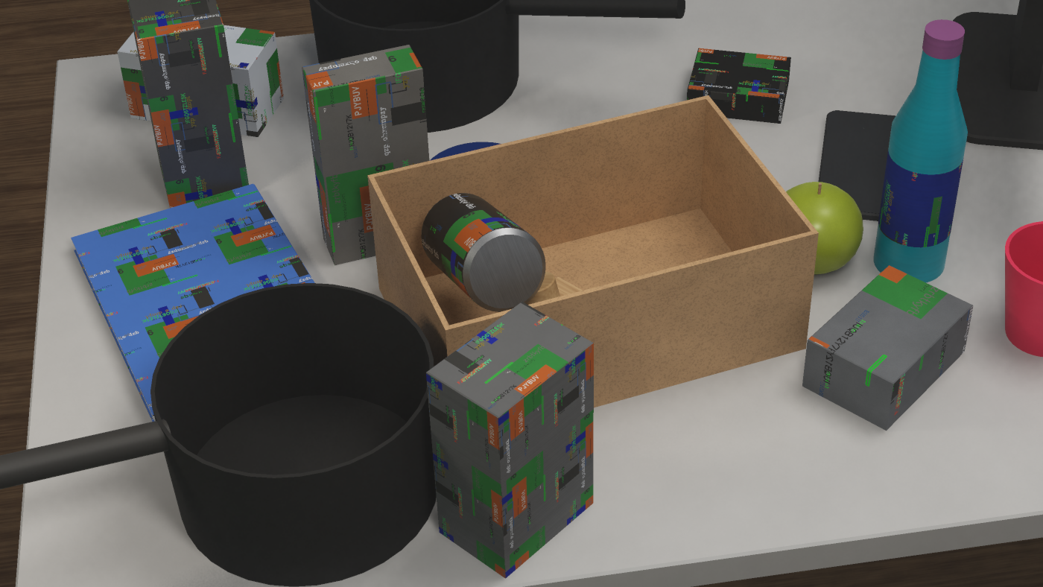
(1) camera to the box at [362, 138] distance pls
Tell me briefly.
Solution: 1.44 m.
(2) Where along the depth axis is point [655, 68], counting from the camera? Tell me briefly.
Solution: I'd say 1.73 m.
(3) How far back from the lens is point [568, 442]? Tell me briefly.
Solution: I'd say 1.23 m.
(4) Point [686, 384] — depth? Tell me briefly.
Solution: The depth is 1.39 m.
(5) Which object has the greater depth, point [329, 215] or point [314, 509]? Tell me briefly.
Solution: Point [329, 215] is the farther one.
